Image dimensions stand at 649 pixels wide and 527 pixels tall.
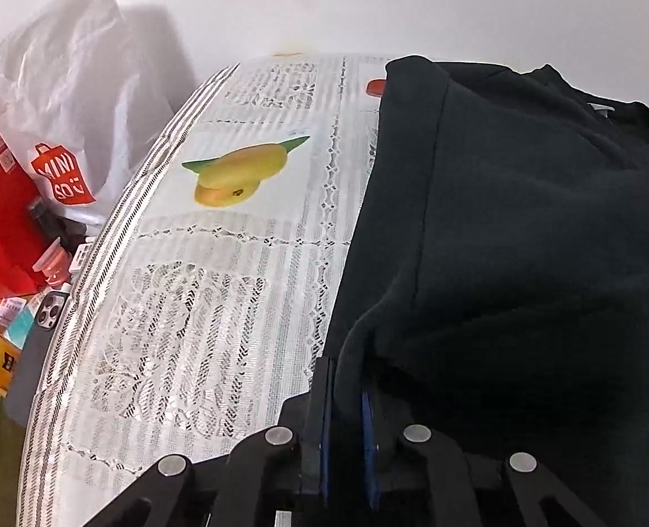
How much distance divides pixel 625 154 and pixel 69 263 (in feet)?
2.155

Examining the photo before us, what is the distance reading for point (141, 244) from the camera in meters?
0.176

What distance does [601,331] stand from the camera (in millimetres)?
109

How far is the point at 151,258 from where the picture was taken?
0.169 metres

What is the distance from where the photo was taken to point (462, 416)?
4.39 inches

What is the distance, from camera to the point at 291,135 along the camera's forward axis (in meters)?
0.226

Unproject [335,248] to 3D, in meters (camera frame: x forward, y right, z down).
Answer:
(0.165, 0.005, -0.007)

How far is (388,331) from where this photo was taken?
0.366 ft

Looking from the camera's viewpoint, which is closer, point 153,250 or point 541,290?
point 541,290

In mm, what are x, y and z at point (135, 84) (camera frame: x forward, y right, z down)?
(314, -218, -206)

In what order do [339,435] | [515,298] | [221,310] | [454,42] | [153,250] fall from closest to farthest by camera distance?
[339,435] → [515,298] → [221,310] → [153,250] → [454,42]

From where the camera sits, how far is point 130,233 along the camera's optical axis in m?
0.184

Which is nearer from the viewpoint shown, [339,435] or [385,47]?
[339,435]

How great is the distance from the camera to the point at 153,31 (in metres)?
0.312

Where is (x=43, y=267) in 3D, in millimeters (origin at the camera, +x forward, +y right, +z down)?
(363, -391, -1)

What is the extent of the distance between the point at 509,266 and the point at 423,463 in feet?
0.300

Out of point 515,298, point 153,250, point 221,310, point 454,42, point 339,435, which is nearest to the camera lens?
point 339,435

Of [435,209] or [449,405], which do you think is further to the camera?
[435,209]

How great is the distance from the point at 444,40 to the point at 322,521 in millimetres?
420

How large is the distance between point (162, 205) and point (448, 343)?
6.91 inches

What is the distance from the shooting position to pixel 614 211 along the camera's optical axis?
0.537ft

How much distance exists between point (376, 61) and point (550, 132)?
19.4 cm

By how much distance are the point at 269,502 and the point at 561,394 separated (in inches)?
4.39
